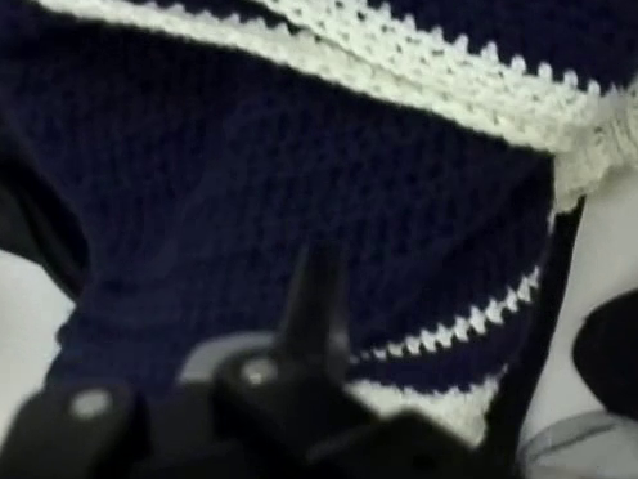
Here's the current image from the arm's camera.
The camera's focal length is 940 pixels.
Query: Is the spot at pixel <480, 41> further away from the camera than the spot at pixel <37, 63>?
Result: No
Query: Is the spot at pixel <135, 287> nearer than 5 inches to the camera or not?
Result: No
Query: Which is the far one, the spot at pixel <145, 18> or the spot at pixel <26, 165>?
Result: The spot at pixel <26, 165> is further.
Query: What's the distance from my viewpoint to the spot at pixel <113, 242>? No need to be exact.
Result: About 13 inches from the camera.
